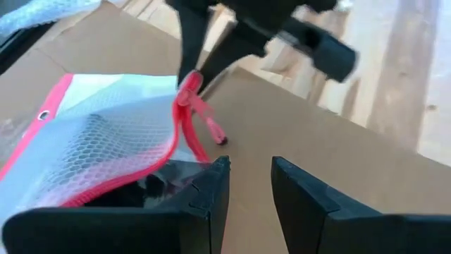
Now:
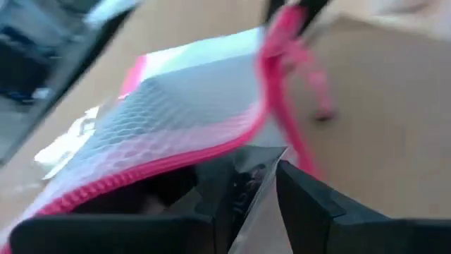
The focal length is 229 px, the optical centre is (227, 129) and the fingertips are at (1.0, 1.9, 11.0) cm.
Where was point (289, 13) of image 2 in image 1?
[192, 79]
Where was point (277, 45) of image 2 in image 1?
[186, 99]
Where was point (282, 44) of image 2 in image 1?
[189, 98]
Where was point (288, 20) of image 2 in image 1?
[192, 84]
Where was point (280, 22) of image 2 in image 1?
[187, 84]
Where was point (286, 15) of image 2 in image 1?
[191, 80]
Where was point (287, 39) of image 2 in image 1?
[192, 95]
